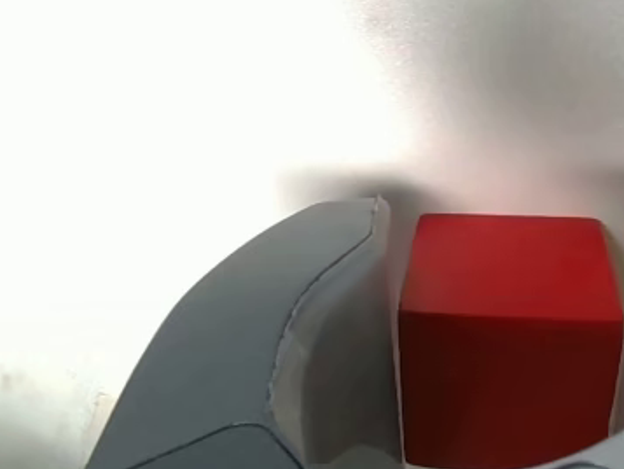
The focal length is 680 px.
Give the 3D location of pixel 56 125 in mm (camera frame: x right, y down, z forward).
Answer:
(-60, -25, 168)

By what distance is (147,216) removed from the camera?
17.4cm

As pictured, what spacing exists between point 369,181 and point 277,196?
23 mm

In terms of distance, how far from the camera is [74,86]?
16.2 centimetres

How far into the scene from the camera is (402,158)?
0.494ft

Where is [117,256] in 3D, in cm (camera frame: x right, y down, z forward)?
(-5.0, 0.6, 18.2)

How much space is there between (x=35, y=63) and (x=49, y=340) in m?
0.081

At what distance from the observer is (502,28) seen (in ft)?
0.437

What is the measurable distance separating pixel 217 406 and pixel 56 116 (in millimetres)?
110

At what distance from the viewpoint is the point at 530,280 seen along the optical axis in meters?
0.124

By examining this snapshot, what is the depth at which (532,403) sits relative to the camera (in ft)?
0.384

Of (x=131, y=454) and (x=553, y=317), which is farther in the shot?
(x=553, y=317)

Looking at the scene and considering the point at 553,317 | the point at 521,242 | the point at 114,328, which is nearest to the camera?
the point at 553,317

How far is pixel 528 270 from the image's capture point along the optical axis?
0.128m

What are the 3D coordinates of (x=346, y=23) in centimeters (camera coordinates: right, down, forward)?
(0.7, -4.3, 14.0)

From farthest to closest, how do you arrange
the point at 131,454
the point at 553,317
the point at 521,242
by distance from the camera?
the point at 521,242
the point at 553,317
the point at 131,454

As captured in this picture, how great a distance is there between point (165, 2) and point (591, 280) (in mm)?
103

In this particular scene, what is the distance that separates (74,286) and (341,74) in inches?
3.78

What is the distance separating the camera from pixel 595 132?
138mm

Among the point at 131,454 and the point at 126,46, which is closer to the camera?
the point at 131,454

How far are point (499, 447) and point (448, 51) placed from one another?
7.8 centimetres

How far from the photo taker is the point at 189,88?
0.510ft

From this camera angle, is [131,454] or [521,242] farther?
[521,242]
